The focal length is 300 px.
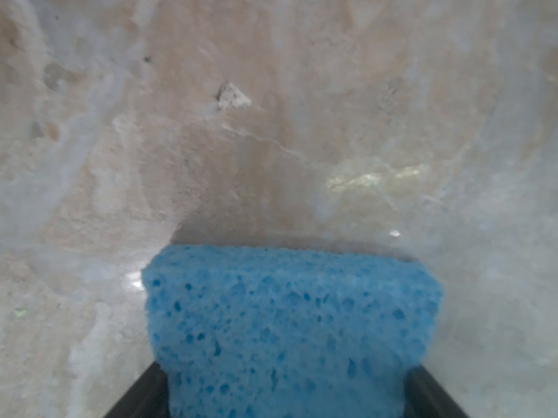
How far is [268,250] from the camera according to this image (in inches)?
3.43

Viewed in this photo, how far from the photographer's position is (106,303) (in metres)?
0.10

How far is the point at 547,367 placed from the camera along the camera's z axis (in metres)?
0.10

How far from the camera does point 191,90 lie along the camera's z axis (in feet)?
0.26

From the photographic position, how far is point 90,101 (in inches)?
3.14

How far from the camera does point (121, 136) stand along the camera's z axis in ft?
0.27

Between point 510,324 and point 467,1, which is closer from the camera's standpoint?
point 467,1

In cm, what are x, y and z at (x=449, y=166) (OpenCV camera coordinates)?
(4.8, -1.1, 8.1)

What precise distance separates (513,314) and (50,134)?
147 millimetres

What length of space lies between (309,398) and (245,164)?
0.06 meters

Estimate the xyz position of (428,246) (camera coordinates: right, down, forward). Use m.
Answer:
(0.045, 0.011, 0.088)

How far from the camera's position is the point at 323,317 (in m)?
0.08

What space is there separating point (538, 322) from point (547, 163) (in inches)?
1.89

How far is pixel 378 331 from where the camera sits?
0.258 ft

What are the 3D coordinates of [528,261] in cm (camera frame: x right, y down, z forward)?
(7.5, 1.5, 8.8)

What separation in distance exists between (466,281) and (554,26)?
68 millimetres

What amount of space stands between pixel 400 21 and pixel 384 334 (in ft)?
0.25

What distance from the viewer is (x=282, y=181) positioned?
8.4 cm

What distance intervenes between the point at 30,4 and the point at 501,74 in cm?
12.2
